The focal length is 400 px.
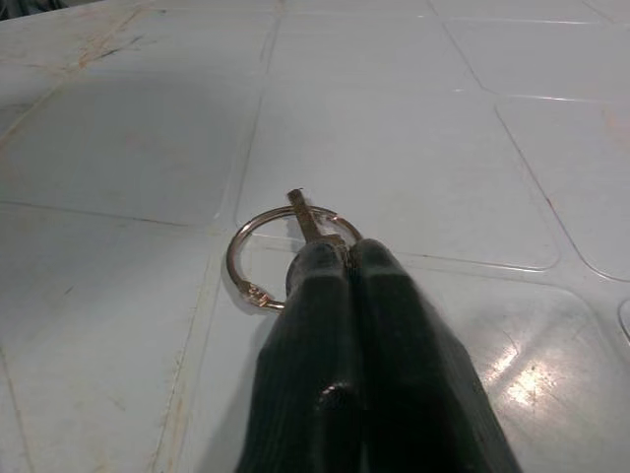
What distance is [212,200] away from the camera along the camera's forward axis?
0.140 m

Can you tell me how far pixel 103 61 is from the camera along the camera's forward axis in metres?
0.222

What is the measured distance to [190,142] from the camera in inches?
6.53

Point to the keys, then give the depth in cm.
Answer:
(304, 215), 13.1 cm

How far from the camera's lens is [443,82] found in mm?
204

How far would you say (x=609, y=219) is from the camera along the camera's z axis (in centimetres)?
13.3

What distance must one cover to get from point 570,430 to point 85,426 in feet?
0.348

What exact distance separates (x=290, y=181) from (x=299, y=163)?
0.039 feet

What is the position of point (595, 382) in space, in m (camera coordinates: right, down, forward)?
(0.066, 0.035, 0.094)

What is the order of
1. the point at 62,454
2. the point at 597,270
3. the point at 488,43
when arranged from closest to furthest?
1. the point at 62,454
2. the point at 597,270
3. the point at 488,43

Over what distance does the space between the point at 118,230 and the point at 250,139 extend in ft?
0.211

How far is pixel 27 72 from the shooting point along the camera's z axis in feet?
0.698

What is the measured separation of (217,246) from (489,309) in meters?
0.081

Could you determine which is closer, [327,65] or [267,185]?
[267,185]

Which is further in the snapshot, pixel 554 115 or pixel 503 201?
pixel 554 115

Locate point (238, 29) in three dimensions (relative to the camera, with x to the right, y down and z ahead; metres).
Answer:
(-0.048, -0.130, 0.256)

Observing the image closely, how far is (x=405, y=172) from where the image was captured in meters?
0.150

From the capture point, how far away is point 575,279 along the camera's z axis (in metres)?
0.116
